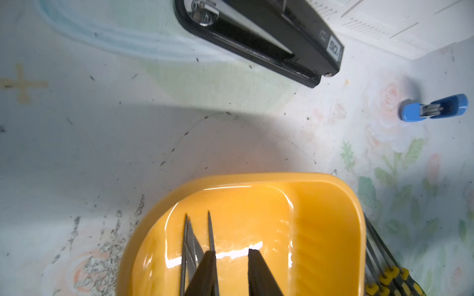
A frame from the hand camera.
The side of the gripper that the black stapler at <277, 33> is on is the right.
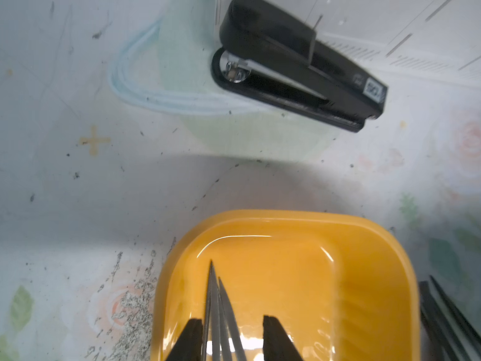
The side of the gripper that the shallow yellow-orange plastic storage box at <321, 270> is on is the right.
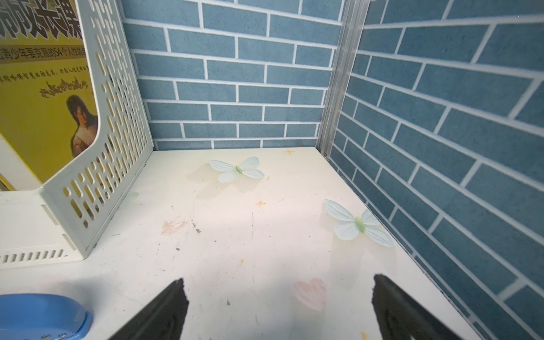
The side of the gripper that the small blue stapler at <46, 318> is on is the left.
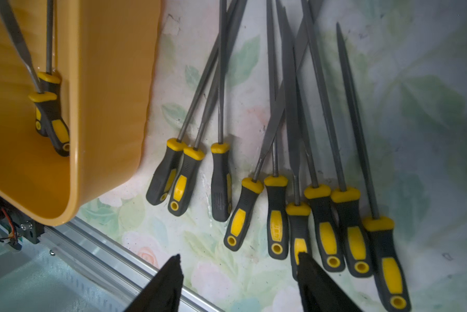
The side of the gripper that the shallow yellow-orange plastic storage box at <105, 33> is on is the left.
